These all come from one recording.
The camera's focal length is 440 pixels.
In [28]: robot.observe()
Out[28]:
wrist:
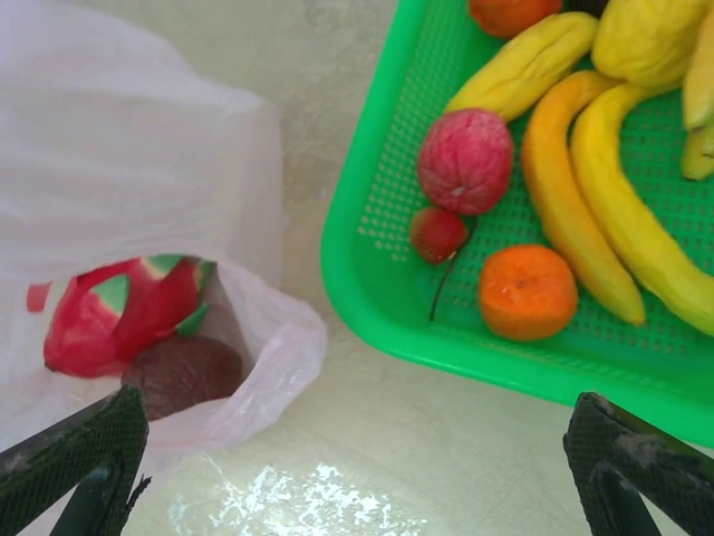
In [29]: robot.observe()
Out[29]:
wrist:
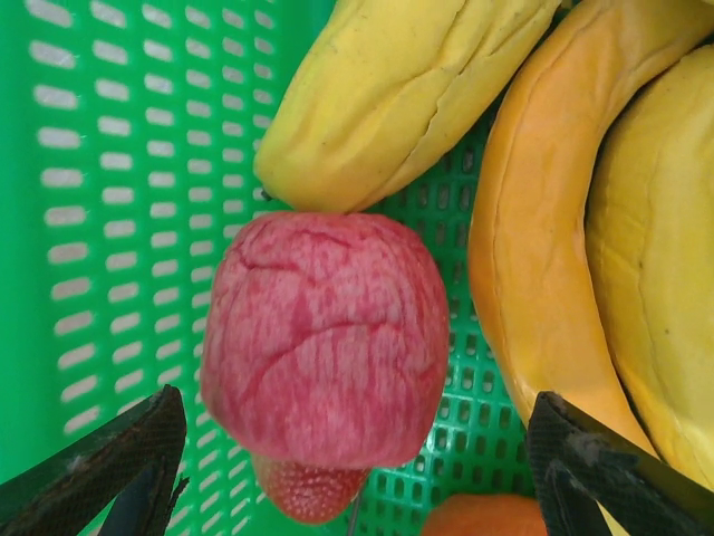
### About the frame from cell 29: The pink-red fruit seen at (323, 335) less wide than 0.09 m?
yes

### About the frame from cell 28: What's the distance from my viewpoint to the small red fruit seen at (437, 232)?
About 0.303 m.

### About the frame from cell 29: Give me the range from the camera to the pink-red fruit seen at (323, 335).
Approximately 0.090 m.

